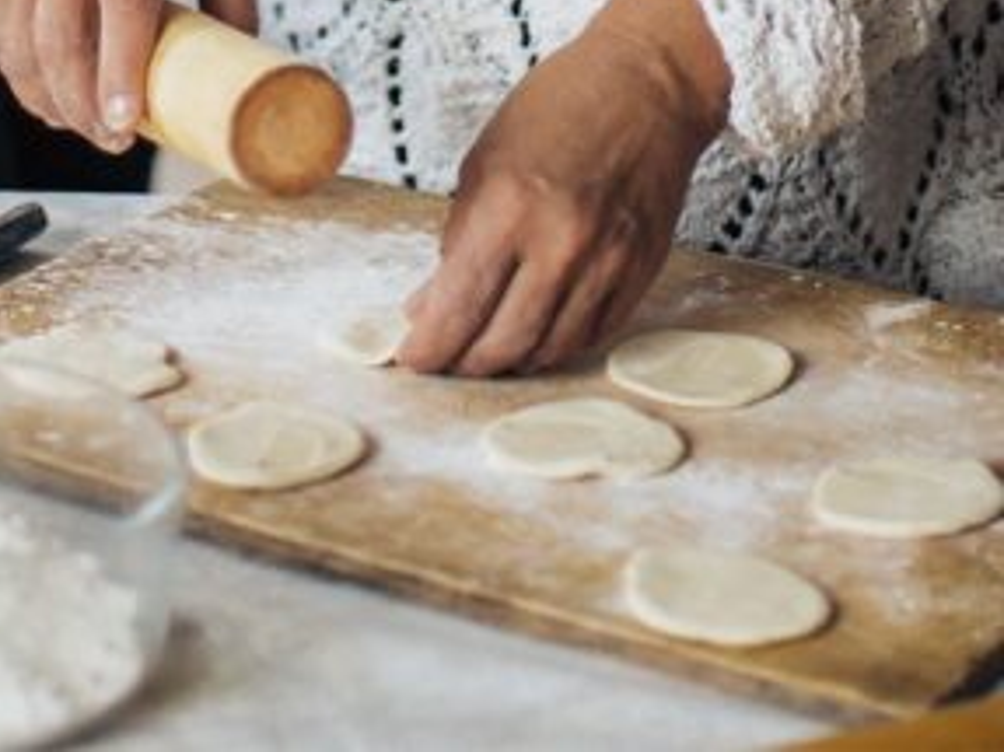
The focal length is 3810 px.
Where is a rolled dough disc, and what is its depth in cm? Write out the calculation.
Position in the image: (722, 596)
Edge pixels: (627, 582), (827, 613)
Size in pixels = sqrt((827 - 627)^2 + (613 - 582)^2) = 202 px
True size: about 7.6 cm
Distance = focal length * true size / size in pixels = 3810 * 7.6 / 202 = 143.3 cm
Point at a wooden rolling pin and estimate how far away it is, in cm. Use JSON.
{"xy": [194, 85], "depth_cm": 160.1}
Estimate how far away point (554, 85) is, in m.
1.681
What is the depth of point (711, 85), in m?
1.691
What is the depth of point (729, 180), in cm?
193.4
